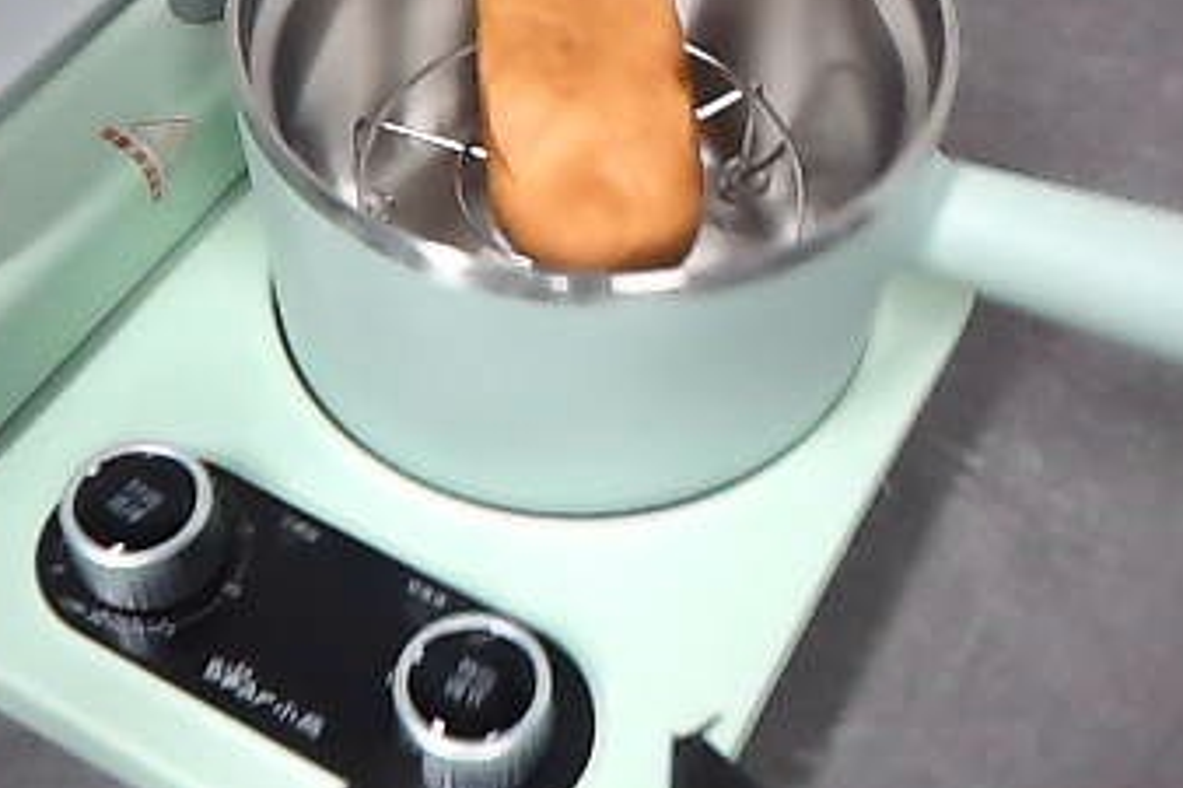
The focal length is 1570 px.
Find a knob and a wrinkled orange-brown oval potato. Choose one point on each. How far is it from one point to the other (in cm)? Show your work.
Knob: pixel (477, 667), depth ≈ 32.4 cm
Wrinkled orange-brown oval potato: pixel (586, 71), depth ≈ 33.9 cm
Difference across the image ≈ 12.8 cm
Depth difference = 33.9 - 32.4 = 1.5 cm
Straight-line distance = √(difference across the image² + depth difference²) = √(12.8² + 1.5²) = 12.9 cm
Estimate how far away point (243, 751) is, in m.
0.33
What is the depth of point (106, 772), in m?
0.35
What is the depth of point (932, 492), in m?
0.44
